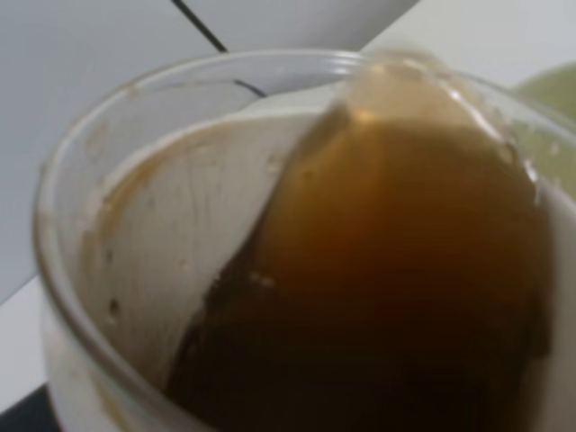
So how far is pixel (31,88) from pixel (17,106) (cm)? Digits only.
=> 1.4
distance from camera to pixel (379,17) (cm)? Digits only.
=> 35.2
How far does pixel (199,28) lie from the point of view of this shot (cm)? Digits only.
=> 32.8
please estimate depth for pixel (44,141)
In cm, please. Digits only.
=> 33.1
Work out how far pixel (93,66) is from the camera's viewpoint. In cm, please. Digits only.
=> 31.1
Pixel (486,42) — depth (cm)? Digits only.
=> 27.9
